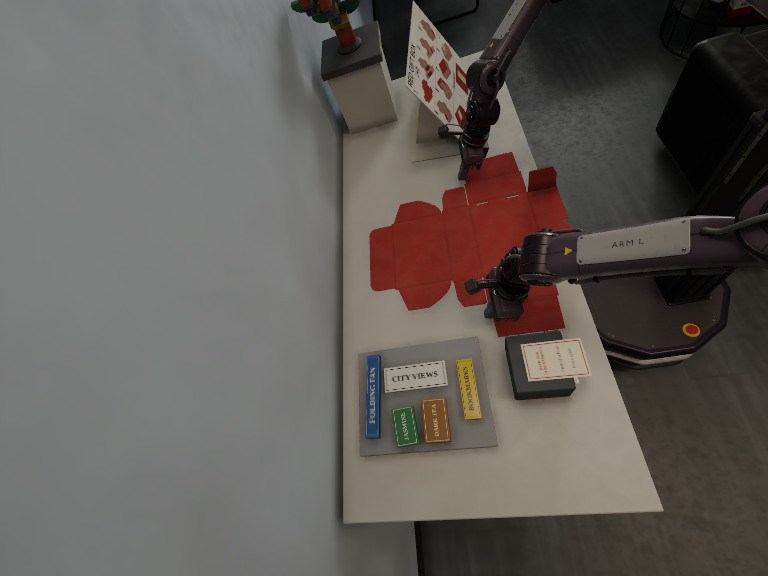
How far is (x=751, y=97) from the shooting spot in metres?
1.262

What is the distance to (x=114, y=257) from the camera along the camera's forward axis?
38.6cm

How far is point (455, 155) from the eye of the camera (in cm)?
113.1

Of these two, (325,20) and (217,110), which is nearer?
(217,110)

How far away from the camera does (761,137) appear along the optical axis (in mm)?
764

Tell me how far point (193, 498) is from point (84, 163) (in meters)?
0.396

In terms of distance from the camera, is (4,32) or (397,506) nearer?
(4,32)

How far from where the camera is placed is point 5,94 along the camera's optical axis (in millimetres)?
316

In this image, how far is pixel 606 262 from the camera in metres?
0.489

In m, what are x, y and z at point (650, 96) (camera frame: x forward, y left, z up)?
(1.994, -1.495, 1.074)

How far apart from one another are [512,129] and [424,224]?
42.6cm

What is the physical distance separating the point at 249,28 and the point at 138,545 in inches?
37.45

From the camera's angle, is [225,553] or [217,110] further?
[217,110]

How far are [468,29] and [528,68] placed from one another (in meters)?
0.744

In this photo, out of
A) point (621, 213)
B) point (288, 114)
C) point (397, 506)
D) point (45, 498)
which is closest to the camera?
point (45, 498)

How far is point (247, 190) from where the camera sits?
0.666m

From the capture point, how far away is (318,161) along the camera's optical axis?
1074 millimetres

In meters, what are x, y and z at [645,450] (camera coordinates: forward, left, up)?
(1.294, -0.952, -0.592)

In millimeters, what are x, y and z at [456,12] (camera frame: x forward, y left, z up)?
(2935, -598, 2274)

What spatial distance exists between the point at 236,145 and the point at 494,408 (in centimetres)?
74.0

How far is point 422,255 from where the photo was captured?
994 mm

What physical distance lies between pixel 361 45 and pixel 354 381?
1034 millimetres

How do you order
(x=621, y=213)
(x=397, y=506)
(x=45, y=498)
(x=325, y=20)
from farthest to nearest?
(x=621, y=213)
(x=325, y=20)
(x=397, y=506)
(x=45, y=498)
